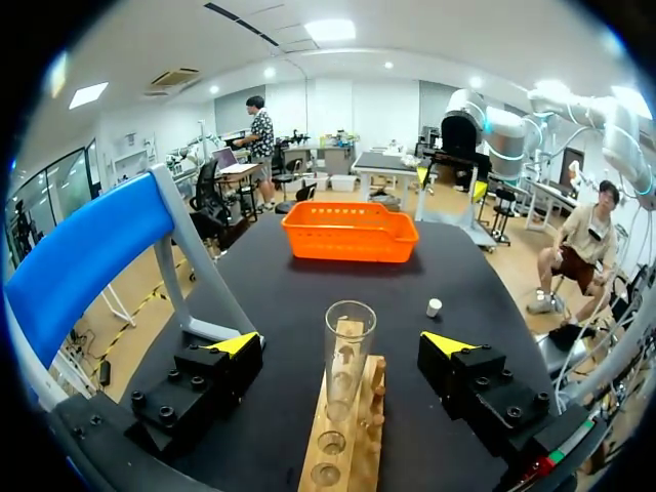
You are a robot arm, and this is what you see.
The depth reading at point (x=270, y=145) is 2.22 metres.
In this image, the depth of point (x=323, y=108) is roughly 3.98 metres.
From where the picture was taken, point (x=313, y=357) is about 0.28 metres away.
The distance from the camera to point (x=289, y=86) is 3.95 metres.
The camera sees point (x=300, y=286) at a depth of 0.41 metres.
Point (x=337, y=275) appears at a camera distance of 0.44 metres.
